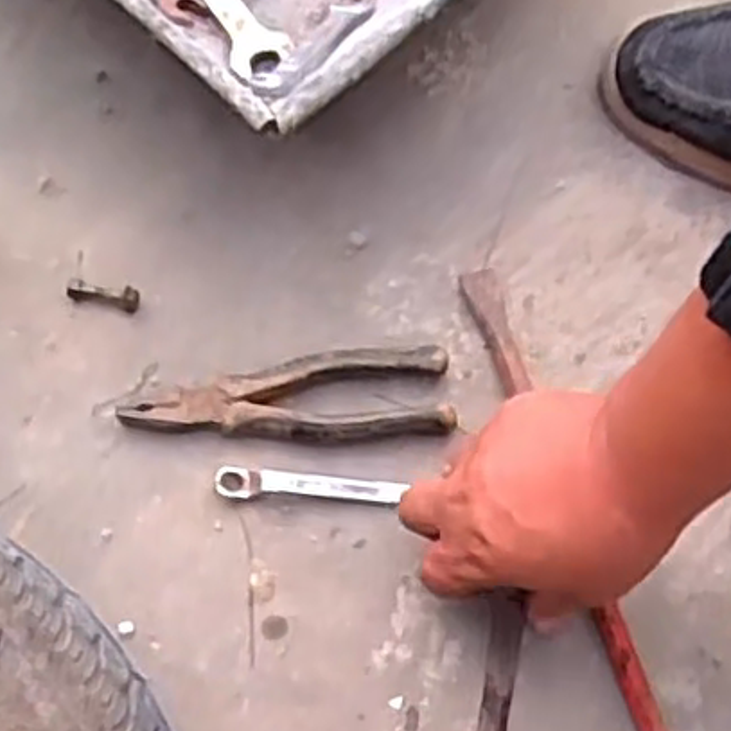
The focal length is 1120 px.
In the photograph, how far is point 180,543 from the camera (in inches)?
21.79

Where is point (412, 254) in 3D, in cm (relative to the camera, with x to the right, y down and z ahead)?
(2.5, -5.7, 61.2)

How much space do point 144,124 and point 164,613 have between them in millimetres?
277

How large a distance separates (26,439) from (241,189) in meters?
0.180

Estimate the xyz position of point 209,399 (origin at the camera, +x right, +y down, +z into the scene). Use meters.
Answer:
(-0.079, 0.019, 0.572)

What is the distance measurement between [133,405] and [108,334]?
1.81 inches

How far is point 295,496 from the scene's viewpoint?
1.826 ft

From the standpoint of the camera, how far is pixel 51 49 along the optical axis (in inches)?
26.19

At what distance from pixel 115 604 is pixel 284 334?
16.8 centimetres

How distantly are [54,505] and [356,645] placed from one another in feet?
0.543

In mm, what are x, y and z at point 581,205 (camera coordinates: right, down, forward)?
(119, -85, 635)

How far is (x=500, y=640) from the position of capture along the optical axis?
53.1 cm

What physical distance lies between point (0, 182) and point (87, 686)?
1.000ft

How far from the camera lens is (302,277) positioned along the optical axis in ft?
2.011

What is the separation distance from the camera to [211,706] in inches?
20.36

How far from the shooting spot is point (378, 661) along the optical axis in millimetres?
534

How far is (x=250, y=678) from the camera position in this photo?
1.727 ft

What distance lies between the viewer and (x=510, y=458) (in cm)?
47.7
